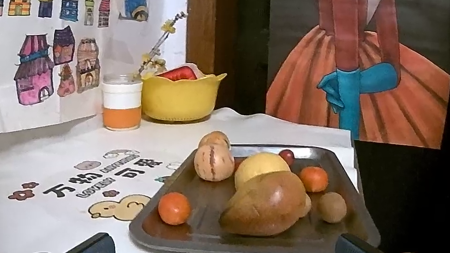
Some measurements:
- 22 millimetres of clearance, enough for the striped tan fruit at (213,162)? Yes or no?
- no
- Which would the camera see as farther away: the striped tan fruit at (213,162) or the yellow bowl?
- the yellow bowl
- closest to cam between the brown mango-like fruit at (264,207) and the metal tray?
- the brown mango-like fruit
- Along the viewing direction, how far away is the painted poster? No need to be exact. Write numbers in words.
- nine hundred thirty-four millimetres
